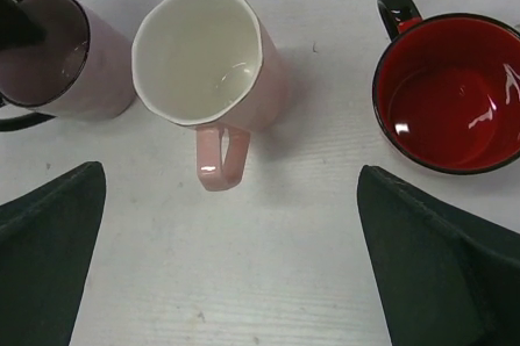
If a scanner swept across the photo starting from its left edge, which would it reach first, the glossy red ceramic mug at (x=463, y=88) or the black loop handle at (x=26, y=120)?
(1) the glossy red ceramic mug
(2) the black loop handle
2

If this photo were printed on thin paper and viewed through the back against a light, would the glossy red ceramic mug at (x=463, y=88) appear to the right or left of the black loop handle at (x=26, y=120)?
(1) right
(2) left
2

